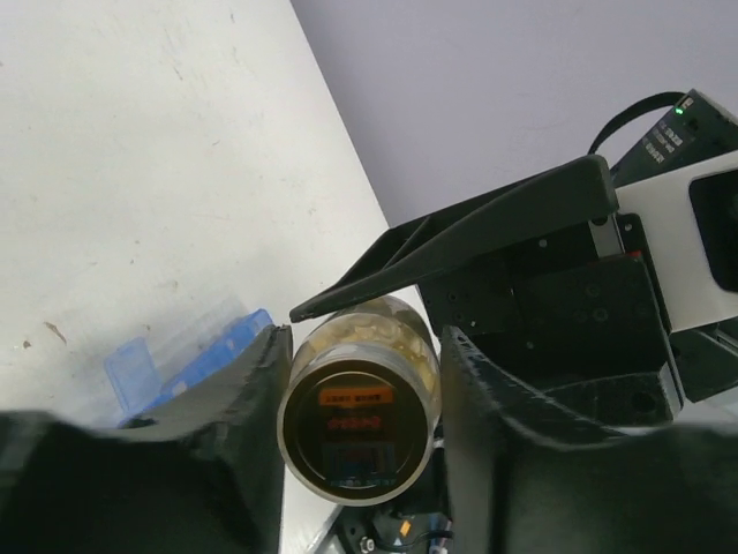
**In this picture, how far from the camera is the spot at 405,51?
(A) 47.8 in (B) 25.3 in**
B

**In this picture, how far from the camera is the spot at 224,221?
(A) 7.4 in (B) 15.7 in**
B

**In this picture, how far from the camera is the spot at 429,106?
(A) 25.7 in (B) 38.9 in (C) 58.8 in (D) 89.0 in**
A

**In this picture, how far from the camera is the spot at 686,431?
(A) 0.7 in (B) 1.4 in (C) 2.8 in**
B

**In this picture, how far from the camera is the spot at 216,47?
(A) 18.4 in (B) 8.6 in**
A

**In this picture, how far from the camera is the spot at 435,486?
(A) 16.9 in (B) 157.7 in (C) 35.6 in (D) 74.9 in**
A

